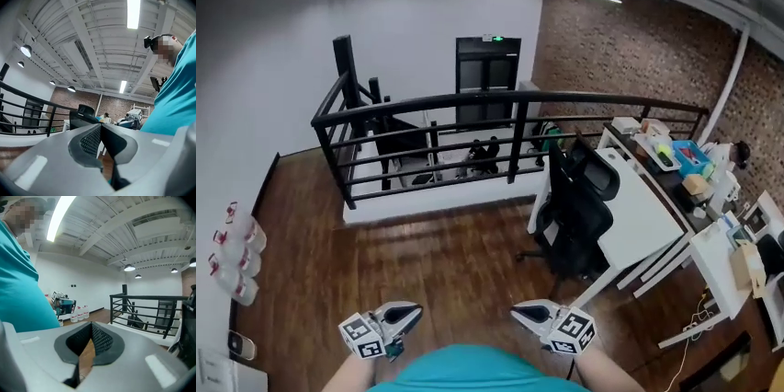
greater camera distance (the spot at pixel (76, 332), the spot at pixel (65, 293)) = the spot at pixel (65, 293)
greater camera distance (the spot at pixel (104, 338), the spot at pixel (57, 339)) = the spot at pixel (104, 338)
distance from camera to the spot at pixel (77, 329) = 7cm
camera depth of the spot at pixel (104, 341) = 7cm
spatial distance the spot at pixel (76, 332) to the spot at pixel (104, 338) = 4cm
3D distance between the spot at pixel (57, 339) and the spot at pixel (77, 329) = 3cm
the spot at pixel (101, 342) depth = 7cm
